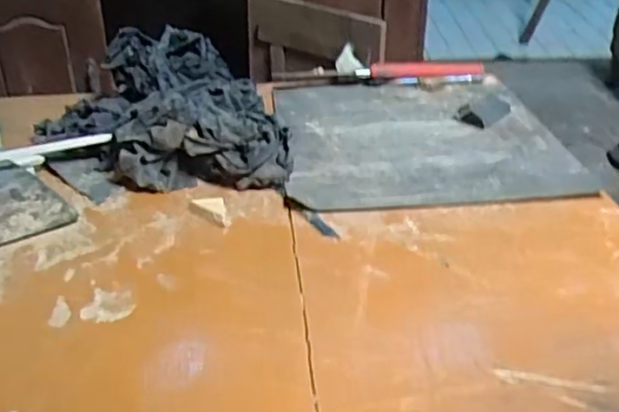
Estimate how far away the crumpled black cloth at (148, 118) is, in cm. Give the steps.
Opposite edges: (34, 139), (288, 130)
Actual size ≈ 21.2 cm
Apparent size = √((288 - 34)² + (139 - 130)²) = 254 px
Focal length ≈ 650 px
Depth = focal length × actual size / apparent size = 650 × 21.2 / 254 = 54.3 cm
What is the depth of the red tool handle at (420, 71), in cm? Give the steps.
Opposite edges: (369, 70), (484, 68)
Actual size ≈ 12.2 cm
Apparent size = √((484 - 369)² + (70 - 68)²) = 115 px
Depth = focal length × actual size / apparent size = 650 × 12.2 / 115 = 69.0 cm
